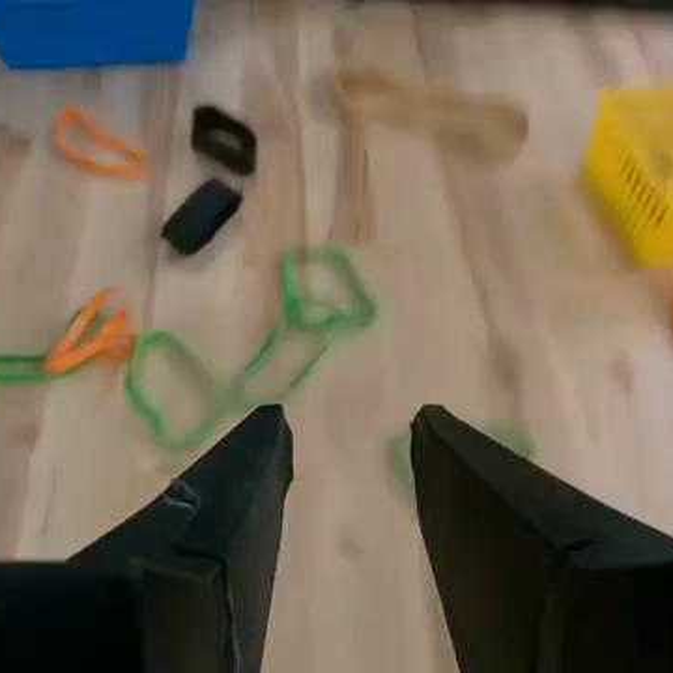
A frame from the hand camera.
Operator: What lateral correction lines the TCP up with the teal-blue basket at x=49, y=34? Round it.
Robot: 18 cm to the left.
Operator: What distance along the pointing axis separates the jaws from the teal-blue basket at x=49, y=34? Round it.
Robot: 36 cm.
